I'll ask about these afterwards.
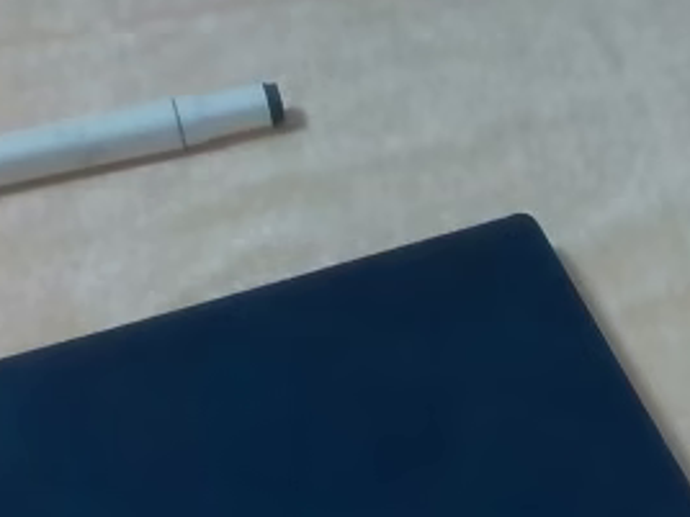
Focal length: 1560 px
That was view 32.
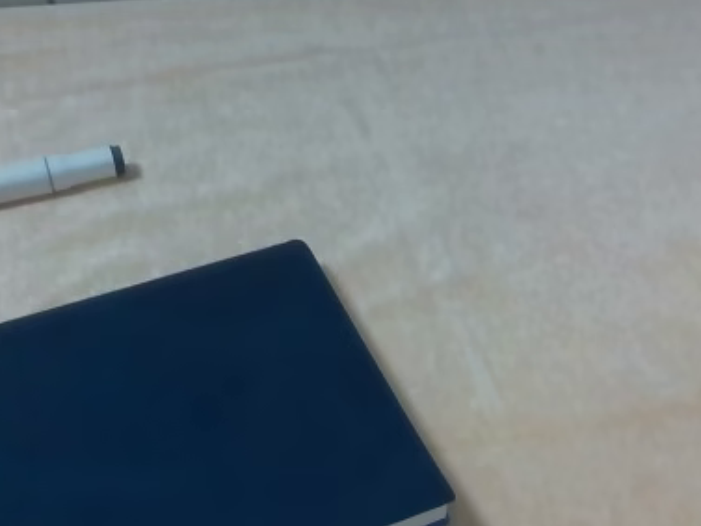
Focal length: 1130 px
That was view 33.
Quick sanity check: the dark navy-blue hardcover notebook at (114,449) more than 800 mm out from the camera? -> Nope.
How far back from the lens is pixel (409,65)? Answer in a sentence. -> The z-distance from the camera to pixel (409,65) is 612 mm.
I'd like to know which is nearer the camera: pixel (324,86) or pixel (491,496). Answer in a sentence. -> Comparing pixel (324,86) with pixel (491,496), the nearer to the camera is pixel (491,496).
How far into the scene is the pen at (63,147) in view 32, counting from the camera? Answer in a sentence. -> The pen at (63,147) in view 32 is at a depth of 538 mm.
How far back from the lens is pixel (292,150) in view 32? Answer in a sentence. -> Judging by eye, pixel (292,150) in view 32 is 547 mm from the camera.
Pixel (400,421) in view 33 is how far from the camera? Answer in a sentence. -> Measured from the camera, pixel (400,421) in view 33 is 428 mm away.
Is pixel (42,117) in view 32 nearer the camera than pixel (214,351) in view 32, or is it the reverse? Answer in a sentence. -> In the depth comparison of pixel (42,117) in view 32 and pixel (214,351) in view 32, the closer one is pixel (214,351) in view 32.
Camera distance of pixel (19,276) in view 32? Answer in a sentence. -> Pixel (19,276) in view 32 appears at a camera distance of 517 mm.
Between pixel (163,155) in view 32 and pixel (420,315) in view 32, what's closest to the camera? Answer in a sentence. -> For pixel (163,155) in view 32 versus pixel (420,315) in view 32, closer to the camera is pixel (420,315) in view 32.
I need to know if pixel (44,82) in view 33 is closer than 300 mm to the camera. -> Nope.
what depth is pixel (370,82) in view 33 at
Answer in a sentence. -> Pixel (370,82) in view 33 is at a depth of 601 mm.
